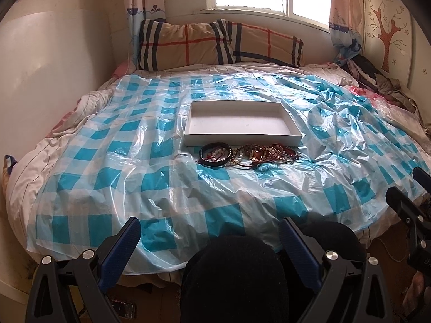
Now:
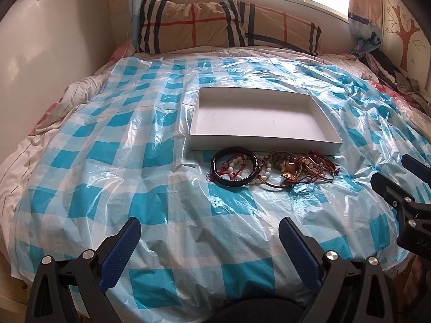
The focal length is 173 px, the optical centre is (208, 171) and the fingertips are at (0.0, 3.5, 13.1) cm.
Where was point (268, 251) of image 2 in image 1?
[235, 199]
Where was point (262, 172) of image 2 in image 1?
[236, 158]
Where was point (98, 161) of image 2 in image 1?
[116, 153]
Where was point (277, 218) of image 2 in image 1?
[243, 182]
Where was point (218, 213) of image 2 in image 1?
[203, 178]
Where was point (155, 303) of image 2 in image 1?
[157, 247]
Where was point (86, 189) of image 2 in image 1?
[109, 171]
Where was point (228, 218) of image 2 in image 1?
[209, 181]
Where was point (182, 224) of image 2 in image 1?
[179, 188]
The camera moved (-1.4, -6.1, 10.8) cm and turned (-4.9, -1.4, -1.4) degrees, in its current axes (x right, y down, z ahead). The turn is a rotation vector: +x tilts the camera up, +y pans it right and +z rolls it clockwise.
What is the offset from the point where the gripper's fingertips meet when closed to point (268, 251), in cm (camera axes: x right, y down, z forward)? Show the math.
Match in image 1: (235, 199)
Lens distortion: too large to triangulate
Estimated depth: about 16.1 cm
Right of the camera: about 6.3 cm
Down from the camera: about 8.5 cm
From the fingertips = (right, down, depth) - fingertips = (6.3, 8.5, 16.1) - (0.0, 3.5, 13.1) = (6.3, 5.0, 3.0) cm
Is that point where the fingertips would close? no
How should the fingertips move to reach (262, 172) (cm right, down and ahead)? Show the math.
Match in image 1: (236, 158)
Lens distortion: small
Without the rotation = (236, 158) rotated by (4.9, 1.4, 1.4) degrees = (241, 144)
Shift in y = 144 - 172 = -28 px
Pixels from centre = 144 - 171 = -27 px
Depth = (focal length * move down - pixels from centre * move ahead) / shift = (173 * (-6.1) - (-27) * 10.8) / (-28) = (-1055.3 - (-291.6)) / (-28) = -763.7 / (-28) = 27.3 cm
Right of the camera: about 8.9 cm
Down from the camera: about 0.1 cm
From the fingertips = (right, down, depth) - fingertips = (8.9, 0.1, 27.3) - (0.0, 3.5, 13.1) = (8.9, -3.4, 14.2) cm
Is that point where the fingertips would close? no
